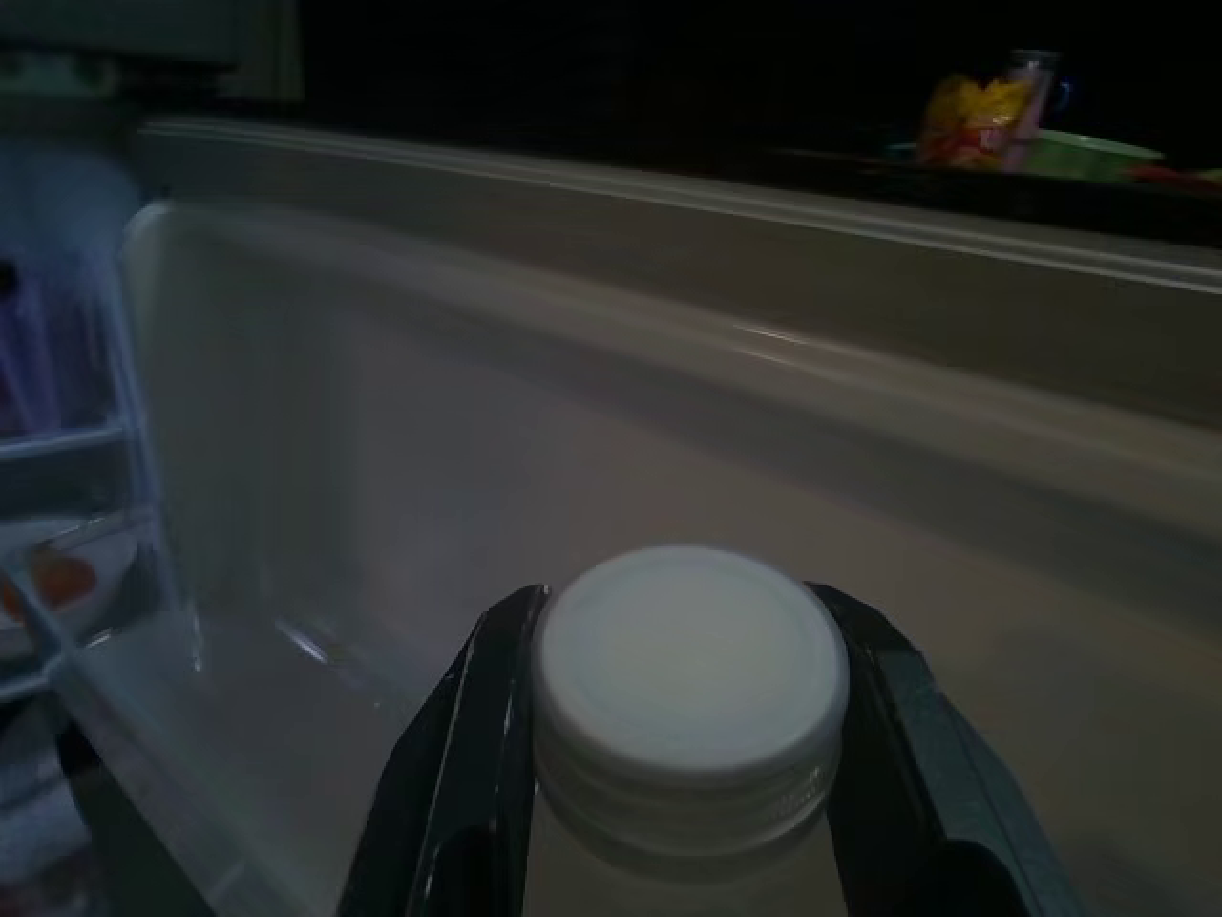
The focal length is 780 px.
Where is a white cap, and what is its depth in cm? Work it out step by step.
Pixel: (688, 661)
Edges: (535, 703), (846, 703)
Apparent span = 846 - 535 = 311 px
Real span: about 3.2 cm
Depth = focal length * real span / apparent span = 780 * 3.2 / 311 = 8.0 cm
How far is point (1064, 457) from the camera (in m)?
0.129
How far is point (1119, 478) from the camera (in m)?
0.125
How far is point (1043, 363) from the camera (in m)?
0.129
